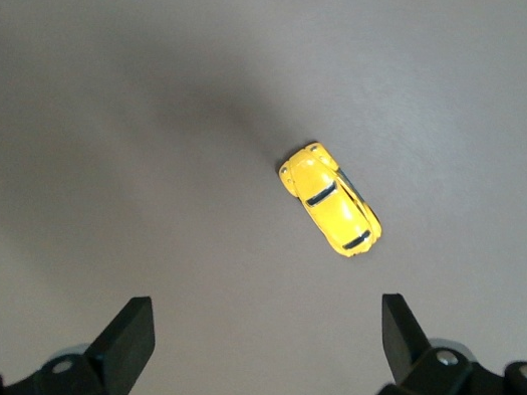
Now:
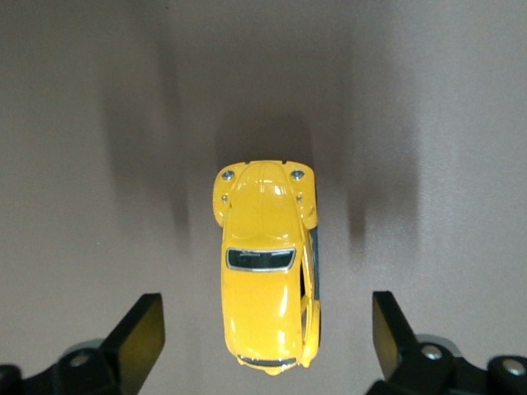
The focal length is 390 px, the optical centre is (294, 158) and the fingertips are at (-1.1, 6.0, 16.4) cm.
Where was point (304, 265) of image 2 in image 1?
[344, 185]
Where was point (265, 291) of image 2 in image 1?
[333, 206]
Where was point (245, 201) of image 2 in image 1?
[299, 176]
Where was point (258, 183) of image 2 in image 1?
[299, 164]
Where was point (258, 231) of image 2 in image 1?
[312, 184]
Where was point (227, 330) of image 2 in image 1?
[327, 235]
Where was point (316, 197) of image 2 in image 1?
[329, 153]
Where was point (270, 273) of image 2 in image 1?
[330, 197]
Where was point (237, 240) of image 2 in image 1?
[307, 194]
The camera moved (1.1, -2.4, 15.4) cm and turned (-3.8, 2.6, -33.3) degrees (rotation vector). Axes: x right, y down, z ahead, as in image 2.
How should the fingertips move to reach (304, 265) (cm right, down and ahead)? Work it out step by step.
Same point in image 1: (344, 185)
Lens distortion: small
With the camera's turn undone = (344, 185) rotated by (3.8, -2.6, 33.3) degrees = (311, 178)
Disparity in y = 178 - 265 = -87 px
Pixels from centre = 178 - 158 = 20 px
Depth = (focal length * move down - pixels from centre * move ahead) / disparity = (390 * (-2.4) - 20 * 15.4) / (-87) = (-936 - 308) / (-87) = -1244 / (-87) = 14.3 cm
Right of the camera = (x - centre x) * depth / focal length = (304 - 294) * 14.3 / 390 = 0.4 cm
Down from the camera = (y - centre y) * depth / focal length = (265 - 158) * 14.3 / 390 = 3.9 cm
From the fingertips = (right, down, depth) - fingertips = (0.4, 3.9, 14.3) - (-1.1, 6.0, 16.4) = (1.5, -2.1, -2.1) cm
Would the fingertips close on that exact spot? no
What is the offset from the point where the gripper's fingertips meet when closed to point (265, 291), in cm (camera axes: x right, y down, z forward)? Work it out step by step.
Same point in image 1: (333, 206)
Lens distortion: small
With the camera's turn undone = (333, 206) rotated by (3.8, -2.6, 33.3) degrees = (291, 190)
Disparity in y = 190 - 291 = -101 px
Pixels from centre = 190 - 158 = 32 px
Depth = (focal length * move down - pixels from centre * move ahead) / disparity = (390 * (-2.4) - 32 * 15.4) / (-101) = (-936 - 492.8) / (-101) = -1428.8 / (-101) = 14.1 cm
Right of the camera = (x - centre x) * depth / focal length = (265 - 294) * 14.1 / 390 = -1.0 cm
Down from the camera = (y - centre y) * depth / focal length = (291 - 158) * 14.1 / 390 = 4.8 cm
From the fingertips = (right, down, depth) - fingertips = (-1.0, 4.8, 14.1) - (-1.1, 6.0, 16.4) = (0.1, -1.2, -2.3) cm
Would the fingertips close on that exact spot? maybe
